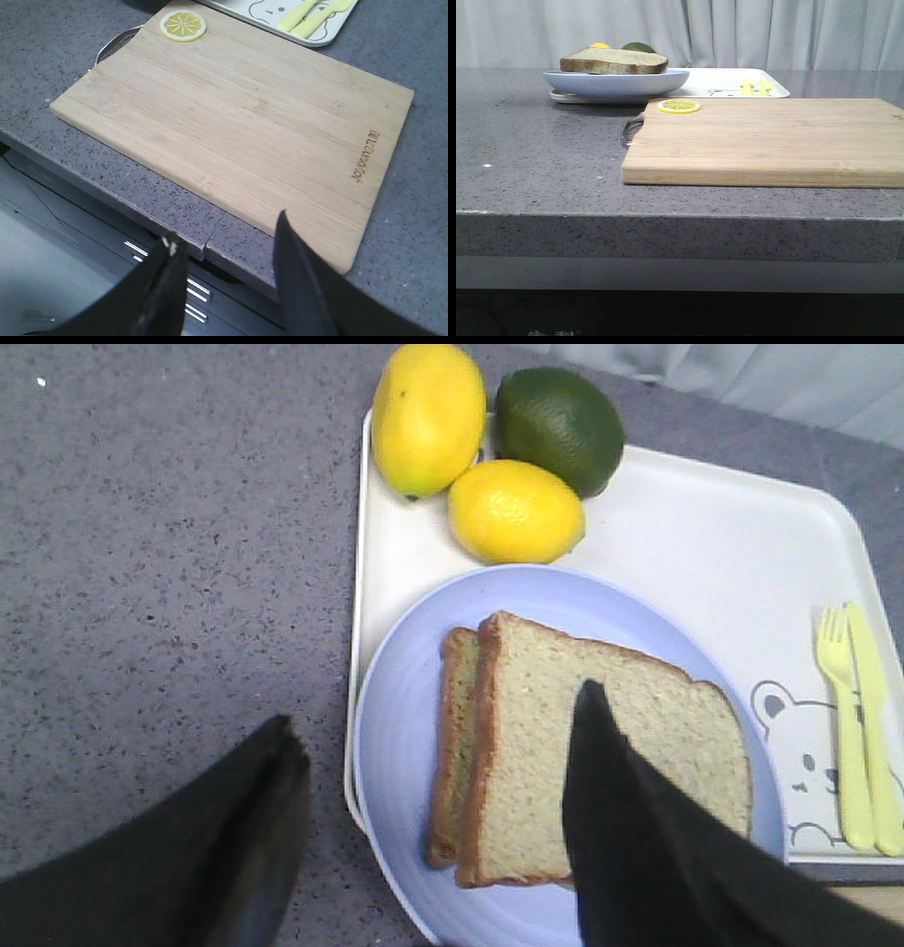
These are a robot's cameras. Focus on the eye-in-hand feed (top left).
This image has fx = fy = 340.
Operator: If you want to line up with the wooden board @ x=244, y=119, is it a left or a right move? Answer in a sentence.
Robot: Pretty sure it's right.
